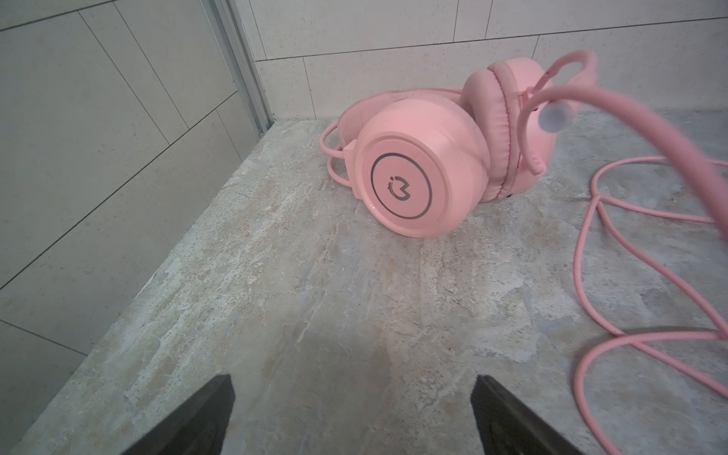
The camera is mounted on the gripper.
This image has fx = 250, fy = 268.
**What's the depth of the pink headphones at <417, 173> in this frame, in cm?**
Roughly 17.2 cm.

**how far away is pixel <86, 61> from the camera in this shot
(Unit: cm)**
Roughly 23.5 cm.

**Given pixel <90, 179> and pixel <447, 213>, return the one closer to the camera.**
Pixel <447, 213>.

